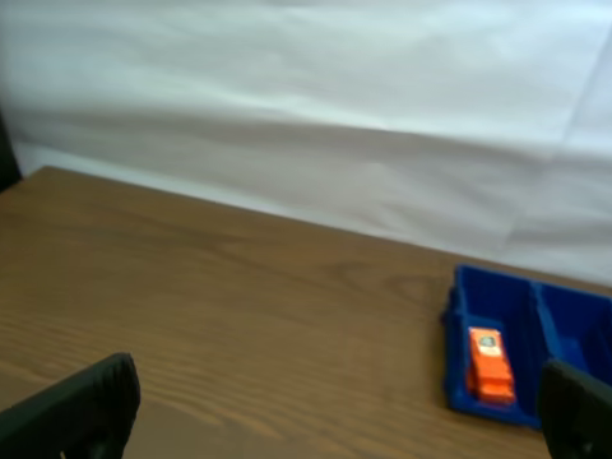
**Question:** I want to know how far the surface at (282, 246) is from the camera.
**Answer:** about 63.5cm

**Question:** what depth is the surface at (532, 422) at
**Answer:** about 40.6cm

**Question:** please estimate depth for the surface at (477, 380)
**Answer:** about 43.8cm

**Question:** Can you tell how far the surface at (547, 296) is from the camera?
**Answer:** about 50.3cm

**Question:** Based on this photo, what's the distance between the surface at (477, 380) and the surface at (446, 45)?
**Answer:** about 39.2cm

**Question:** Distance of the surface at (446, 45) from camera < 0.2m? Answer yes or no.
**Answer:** no

